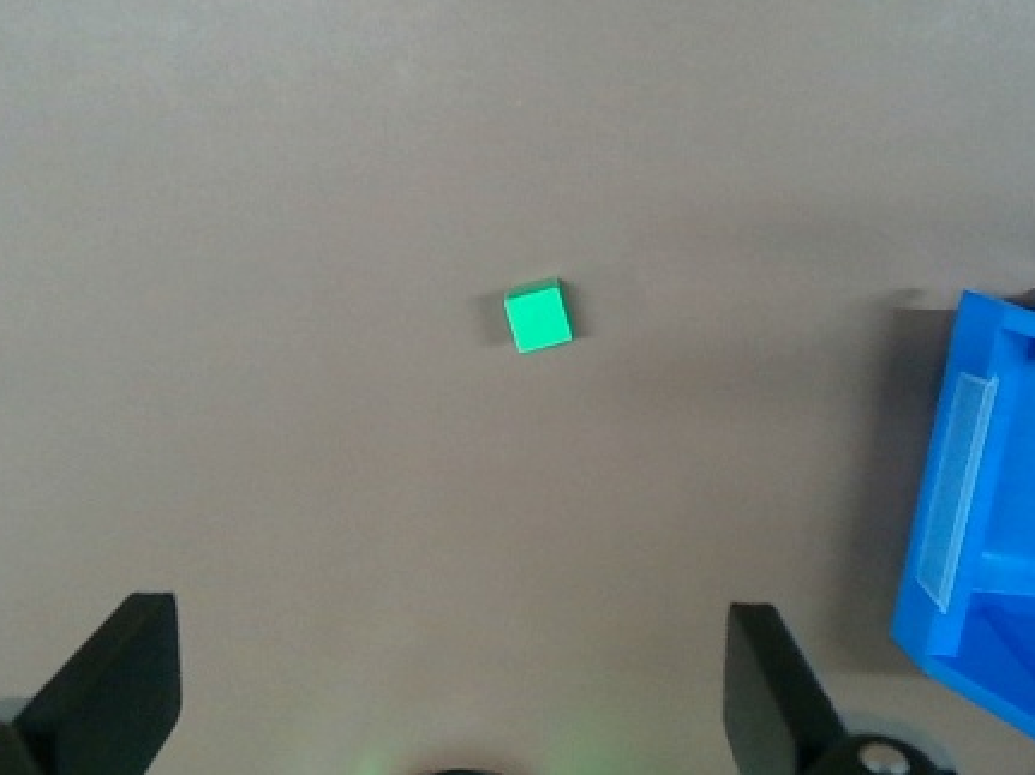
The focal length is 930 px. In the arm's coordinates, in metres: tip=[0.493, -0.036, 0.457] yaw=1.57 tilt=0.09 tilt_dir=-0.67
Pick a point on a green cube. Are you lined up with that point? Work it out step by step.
Green cube: pixel (534, 310)
Going straight down, the gripper lands at: (535, 299)
Offset right in the image ≈ -0.001 m
Offset up in the image ≈ -0.007 m
Image right, in the arm's axes = (cos(yaw), sin(yaw)) = (cos(1.57), sin(1.57)) = (0.001, 1.000)
Image up, in the arm's axes = (-sin(yaw), cos(yaw)) = (-1.000, 0.001)
Move = offset right × image right + offset up × image up = -0.001 × (0.001, 1.000) + (-0.007) × (-1.000, 0.001) = (0.007, -0.001) m
New position = tip + move = (0.493, -0.036) + (0.007, -0.001) = (0.500, -0.037) m
Length of the move = √(0.007² + (-0.001)²) = 0.007 m
Lined up (within 0.02 m)? 0.007 < 0.02, so yes
